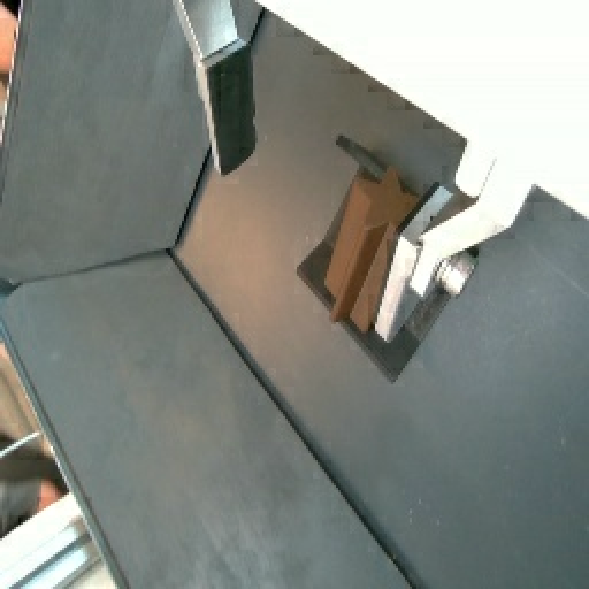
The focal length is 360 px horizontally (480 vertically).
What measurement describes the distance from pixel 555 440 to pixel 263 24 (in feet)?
1.322

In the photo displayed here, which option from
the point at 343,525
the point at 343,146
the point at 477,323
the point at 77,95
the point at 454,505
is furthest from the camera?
the point at 77,95

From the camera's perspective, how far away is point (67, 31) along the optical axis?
1.208 feet

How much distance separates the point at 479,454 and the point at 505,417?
0.110 ft

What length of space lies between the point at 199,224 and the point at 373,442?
28.6 cm

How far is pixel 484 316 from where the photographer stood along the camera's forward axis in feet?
0.993

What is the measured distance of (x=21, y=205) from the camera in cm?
43.3

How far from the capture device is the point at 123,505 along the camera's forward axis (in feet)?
1.229

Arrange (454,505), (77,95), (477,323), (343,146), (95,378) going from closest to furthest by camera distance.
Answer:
(343,146), (477,323), (454,505), (77,95), (95,378)

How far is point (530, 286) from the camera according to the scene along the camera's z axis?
284 millimetres

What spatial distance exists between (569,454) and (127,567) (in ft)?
1.326

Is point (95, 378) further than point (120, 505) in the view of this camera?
Yes

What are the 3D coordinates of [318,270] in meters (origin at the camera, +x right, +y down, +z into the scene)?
(0.030, -0.017, 0.349)

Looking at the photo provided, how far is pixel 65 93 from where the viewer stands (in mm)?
391

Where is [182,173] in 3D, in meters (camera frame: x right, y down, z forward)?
(-0.128, -0.111, 0.438)

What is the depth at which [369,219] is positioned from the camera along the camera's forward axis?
241 millimetres

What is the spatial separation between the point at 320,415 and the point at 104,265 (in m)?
0.323

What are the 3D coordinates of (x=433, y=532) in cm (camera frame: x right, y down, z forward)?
(13.9, 17.1, 34.0)

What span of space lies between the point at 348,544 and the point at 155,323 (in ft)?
0.959

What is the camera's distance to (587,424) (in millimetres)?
273

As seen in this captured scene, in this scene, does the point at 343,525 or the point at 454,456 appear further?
the point at 343,525

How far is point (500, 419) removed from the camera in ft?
0.992

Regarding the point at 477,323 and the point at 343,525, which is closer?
the point at 477,323
